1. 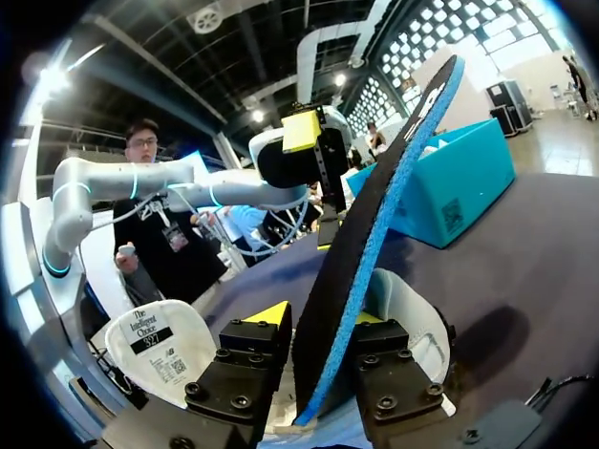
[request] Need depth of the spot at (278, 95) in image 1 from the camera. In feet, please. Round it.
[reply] Roughly 19 ft.
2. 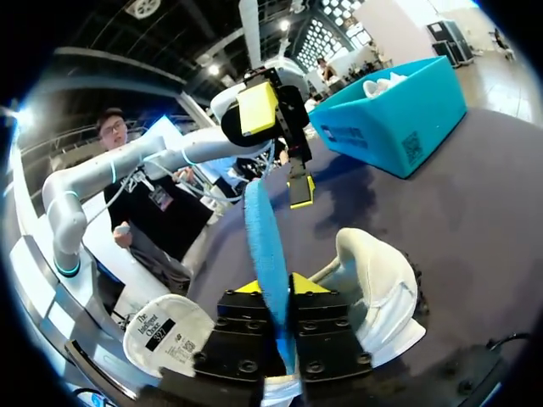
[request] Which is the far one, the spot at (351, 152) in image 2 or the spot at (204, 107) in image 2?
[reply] My answer is the spot at (204, 107) in image 2.
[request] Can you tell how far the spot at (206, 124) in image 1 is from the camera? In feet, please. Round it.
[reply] I'd say 18 ft.
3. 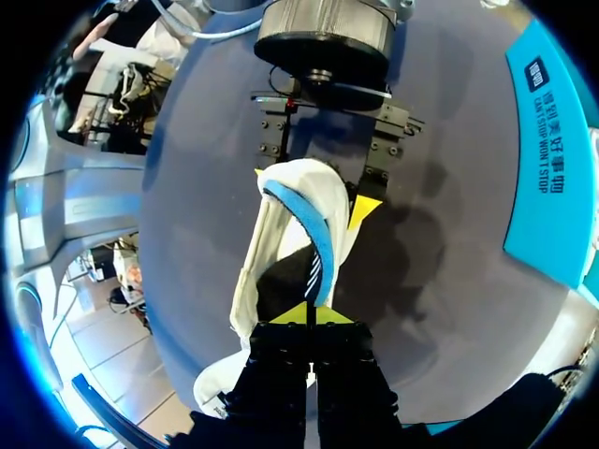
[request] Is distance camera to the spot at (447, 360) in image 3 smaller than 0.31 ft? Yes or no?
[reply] no
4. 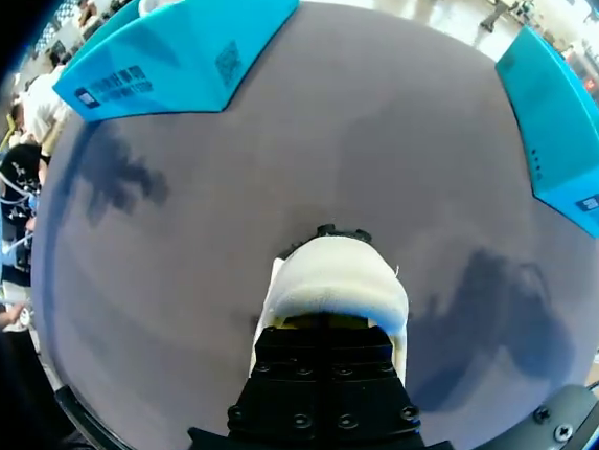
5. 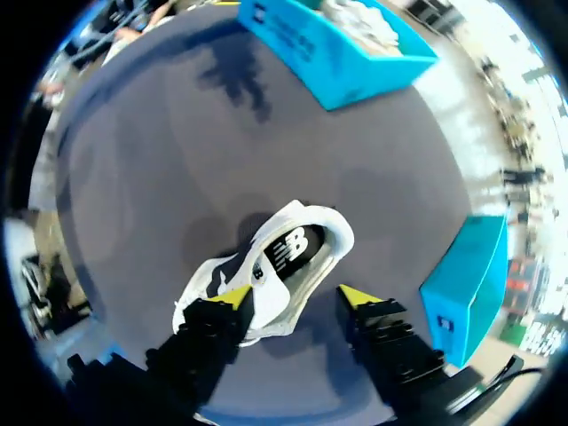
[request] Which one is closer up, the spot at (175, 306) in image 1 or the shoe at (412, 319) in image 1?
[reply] The shoe at (412, 319) in image 1, I think.
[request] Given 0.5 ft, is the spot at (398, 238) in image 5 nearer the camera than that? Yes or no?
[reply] no
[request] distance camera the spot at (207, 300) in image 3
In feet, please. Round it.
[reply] I'd estimate 1 ft.
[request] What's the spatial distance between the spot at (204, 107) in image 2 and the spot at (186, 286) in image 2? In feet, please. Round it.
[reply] 21 ft
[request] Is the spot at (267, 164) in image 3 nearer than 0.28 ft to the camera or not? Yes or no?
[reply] no
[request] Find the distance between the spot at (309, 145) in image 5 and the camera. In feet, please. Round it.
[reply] 1 ft or so.
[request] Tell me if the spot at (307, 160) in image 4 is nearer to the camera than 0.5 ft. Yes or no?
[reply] no
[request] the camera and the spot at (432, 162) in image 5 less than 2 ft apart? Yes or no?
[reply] yes
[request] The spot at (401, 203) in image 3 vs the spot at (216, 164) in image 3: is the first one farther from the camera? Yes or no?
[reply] no
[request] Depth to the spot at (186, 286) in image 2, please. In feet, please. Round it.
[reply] Roughly 8 ft from the viewpoint.
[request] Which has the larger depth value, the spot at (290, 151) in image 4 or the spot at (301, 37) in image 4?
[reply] I'd go with the spot at (301, 37) in image 4.
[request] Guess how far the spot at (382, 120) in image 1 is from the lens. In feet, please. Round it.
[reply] Close to 20 ft.
